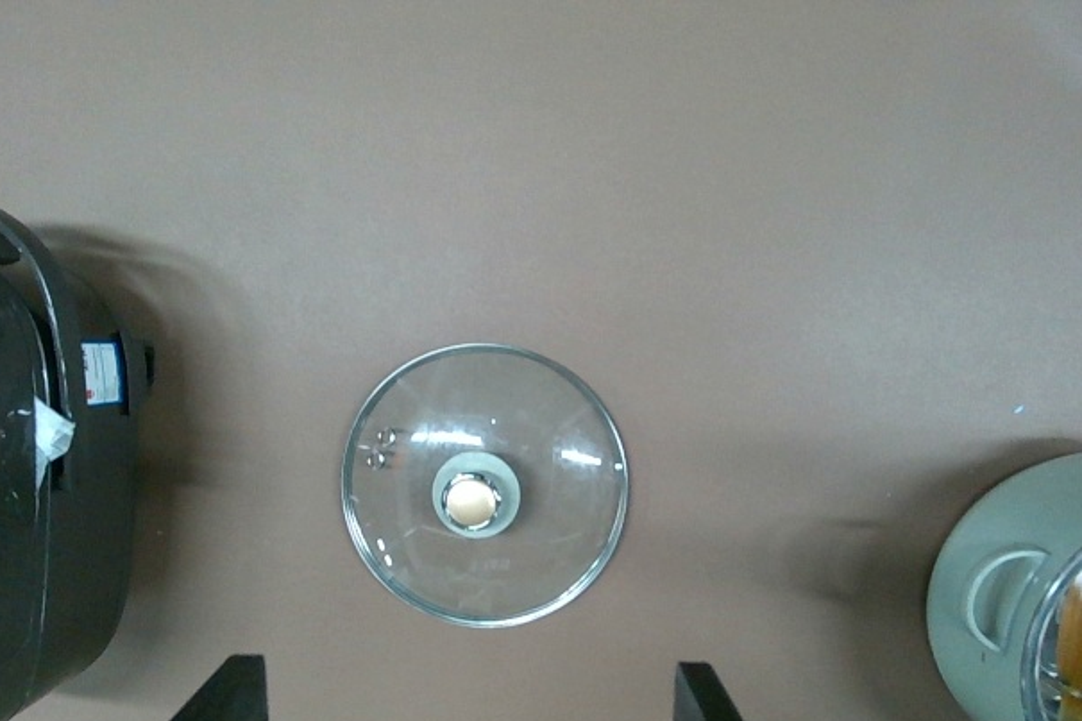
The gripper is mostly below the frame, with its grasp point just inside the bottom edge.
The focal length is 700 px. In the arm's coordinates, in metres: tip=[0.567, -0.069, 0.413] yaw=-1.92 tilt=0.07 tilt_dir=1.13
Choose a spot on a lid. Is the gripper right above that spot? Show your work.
Lid: at (487, 483)
Spot straight below the gripper: (539, 470)
Error right in the image: about -0.038 m
Error up in the image: about -0.002 m
Image right, in the arm's axes = (cos(yaw), sin(yaw)) = (cos(-1.92), sin(-1.92)) = (-0.342, -0.940)
Image up, in the arm's axes = (-sin(yaw), cos(yaw)) = (0.940, -0.342)
Move = error right * image right + error up * image up = -0.038 * (-0.342, -0.940) + (-0.002) * (0.940, -0.342) = (0.011, 0.036) m
Target = tip + move = (0.567, -0.069) + (0.011, 0.036) = (0.578, -0.033) m
Distance to move = sqrt(0.011^2 + 0.036^2) = 0.038 m
Lined up (within 0.02 m)? 0.038 >= 0.02, so no
